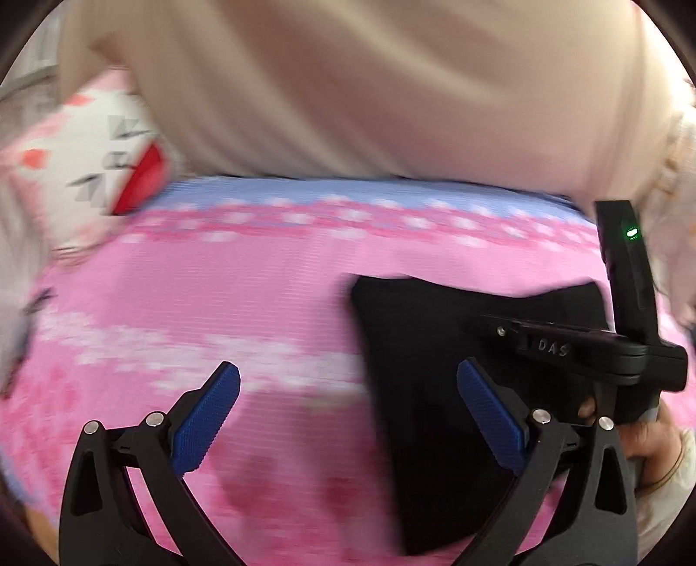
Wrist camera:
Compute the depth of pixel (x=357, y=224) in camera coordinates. ~38.6 cm
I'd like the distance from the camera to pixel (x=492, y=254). ~35.2 cm
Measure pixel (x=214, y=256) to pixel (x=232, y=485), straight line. ~27.3 cm
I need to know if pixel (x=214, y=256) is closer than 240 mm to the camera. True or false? false
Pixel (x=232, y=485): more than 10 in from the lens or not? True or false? false
